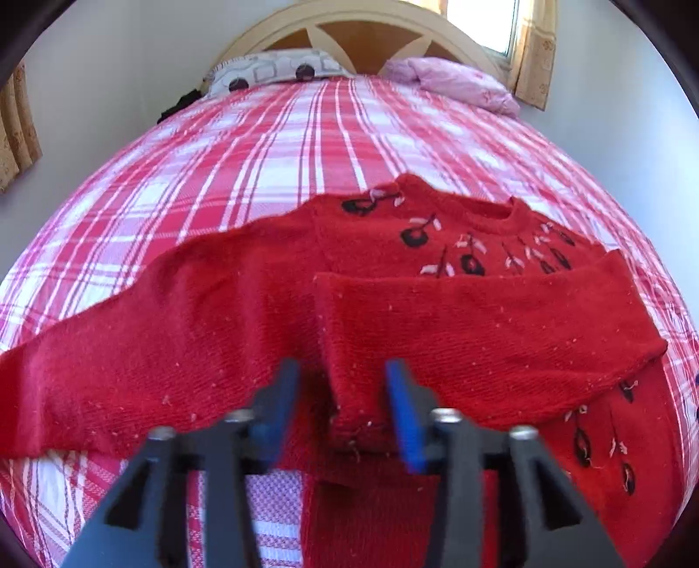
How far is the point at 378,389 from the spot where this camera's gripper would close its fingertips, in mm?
27

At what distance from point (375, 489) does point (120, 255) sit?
0.898 feet

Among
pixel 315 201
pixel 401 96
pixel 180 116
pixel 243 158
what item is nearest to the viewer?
pixel 315 201

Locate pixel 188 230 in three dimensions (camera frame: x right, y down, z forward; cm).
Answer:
(-13.7, -6.0, 20.5)

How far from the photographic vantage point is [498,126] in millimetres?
594

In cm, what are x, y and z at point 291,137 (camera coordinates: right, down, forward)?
(-7.5, -23.7, 33.9)

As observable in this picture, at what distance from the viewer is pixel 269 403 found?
3.31 inches

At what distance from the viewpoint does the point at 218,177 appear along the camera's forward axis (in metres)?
0.26

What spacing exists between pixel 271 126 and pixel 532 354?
493mm

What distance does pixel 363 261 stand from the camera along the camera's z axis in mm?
175

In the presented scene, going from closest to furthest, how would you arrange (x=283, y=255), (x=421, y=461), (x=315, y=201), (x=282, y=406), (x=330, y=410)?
1. (x=421, y=461)
2. (x=282, y=406)
3. (x=330, y=410)
4. (x=283, y=255)
5. (x=315, y=201)

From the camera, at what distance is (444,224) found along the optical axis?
0.21 m

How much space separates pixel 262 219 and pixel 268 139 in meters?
0.23

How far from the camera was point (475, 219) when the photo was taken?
21.7 centimetres

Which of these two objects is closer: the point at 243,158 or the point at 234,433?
the point at 234,433

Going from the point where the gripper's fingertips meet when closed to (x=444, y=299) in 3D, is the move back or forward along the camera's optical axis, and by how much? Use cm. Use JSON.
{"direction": "forward", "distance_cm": 2.3}

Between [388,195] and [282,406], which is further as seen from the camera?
[388,195]

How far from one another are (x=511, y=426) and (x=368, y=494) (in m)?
0.08

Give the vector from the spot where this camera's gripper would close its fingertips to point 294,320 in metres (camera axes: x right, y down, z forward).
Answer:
(-0.026, -0.023, 0.014)

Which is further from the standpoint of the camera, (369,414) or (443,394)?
(443,394)

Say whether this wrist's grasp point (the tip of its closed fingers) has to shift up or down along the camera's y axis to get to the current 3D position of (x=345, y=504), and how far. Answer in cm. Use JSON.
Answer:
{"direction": "down", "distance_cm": 5.5}

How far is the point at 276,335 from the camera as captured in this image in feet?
0.45

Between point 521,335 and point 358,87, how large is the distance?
95.5 cm

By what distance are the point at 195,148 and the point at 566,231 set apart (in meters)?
0.55

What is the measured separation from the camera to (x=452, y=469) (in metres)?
0.05

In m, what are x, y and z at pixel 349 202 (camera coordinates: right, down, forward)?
(0.006, -0.080, 0.213)

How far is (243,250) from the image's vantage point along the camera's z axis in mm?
180
